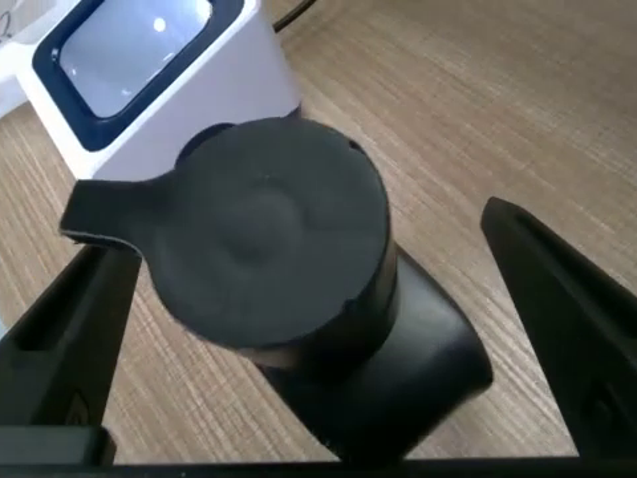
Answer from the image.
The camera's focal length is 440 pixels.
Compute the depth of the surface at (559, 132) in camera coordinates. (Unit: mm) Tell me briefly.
That's 199 millimeters.
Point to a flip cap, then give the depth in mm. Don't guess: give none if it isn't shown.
(121, 211), 56 millimeters
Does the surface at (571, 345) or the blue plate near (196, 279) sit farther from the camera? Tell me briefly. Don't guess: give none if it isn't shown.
none
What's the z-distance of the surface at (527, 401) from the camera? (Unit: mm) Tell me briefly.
It's about 160 millimeters away.
